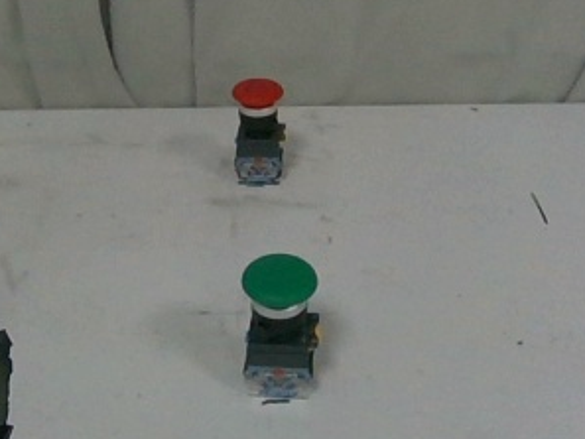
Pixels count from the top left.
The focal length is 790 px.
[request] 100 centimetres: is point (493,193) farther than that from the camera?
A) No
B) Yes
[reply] A
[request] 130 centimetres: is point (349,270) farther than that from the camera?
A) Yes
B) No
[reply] B
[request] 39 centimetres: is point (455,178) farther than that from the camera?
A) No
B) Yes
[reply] B
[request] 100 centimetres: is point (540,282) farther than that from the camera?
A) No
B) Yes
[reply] A
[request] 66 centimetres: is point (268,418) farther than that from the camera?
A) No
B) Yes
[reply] A
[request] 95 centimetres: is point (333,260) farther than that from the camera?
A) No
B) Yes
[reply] A
